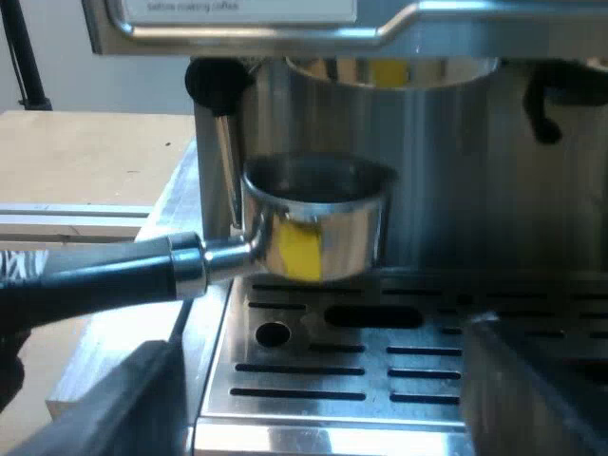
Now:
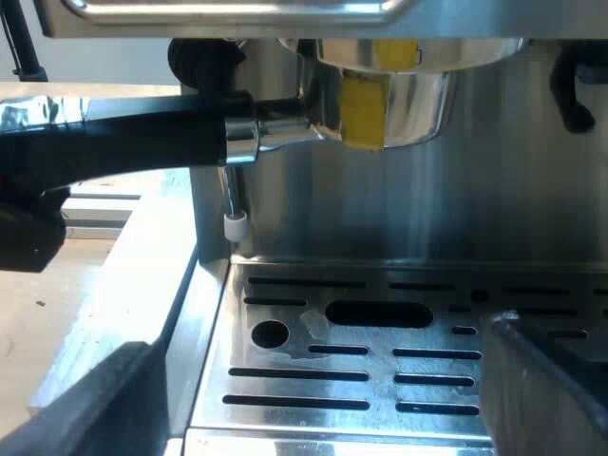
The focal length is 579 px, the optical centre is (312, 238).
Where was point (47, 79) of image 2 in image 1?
[51, 108]
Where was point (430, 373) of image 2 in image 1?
[421, 368]
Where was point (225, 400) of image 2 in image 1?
[232, 392]
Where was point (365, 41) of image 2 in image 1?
[362, 60]
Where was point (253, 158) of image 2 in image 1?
moved
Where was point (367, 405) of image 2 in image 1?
[363, 396]
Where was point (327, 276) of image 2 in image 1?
[325, 284]
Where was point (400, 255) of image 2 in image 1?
[394, 263]
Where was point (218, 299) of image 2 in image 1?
[223, 304]
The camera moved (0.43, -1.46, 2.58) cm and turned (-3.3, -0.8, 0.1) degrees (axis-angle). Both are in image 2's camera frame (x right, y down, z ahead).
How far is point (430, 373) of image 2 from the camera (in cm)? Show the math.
In image 1: (421, 368)
Lens distortion: small
With the camera's turn undone = (421, 368) rotated by (3.3, 0.8, -0.1) degrees = (428, 333)
Shift in y = 333 - 373 = -40 px
Pixels from centre = 333 - 238 = 95 px
Depth = (focal length * move down - pixels from centre * move ahead) / shift = (579 * (-1.46) - 95 * 2.58) / (-40) = (-845.34 - 245.1) / (-40) = -1090.44 / (-40) = 27.3 cm
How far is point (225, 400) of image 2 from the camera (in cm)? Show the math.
In image 1: (232, 392)
Lens distortion: small
With the camera's turn undone = (232, 392) rotated by (3.3, 0.8, -0.1) degrees = (241, 357)
Shift in y = 357 - 400 = -43 px
Pixels from centre = 357 - 238 = 119 px
Depth = (focal length * move down - pixels from centre * move ahead) / shift = (579 * (-1.46) - 119 * 2.58) / (-43) = (-845.34 - 307.02) / (-43) = -1152.36 / (-43) = 26.8 cm
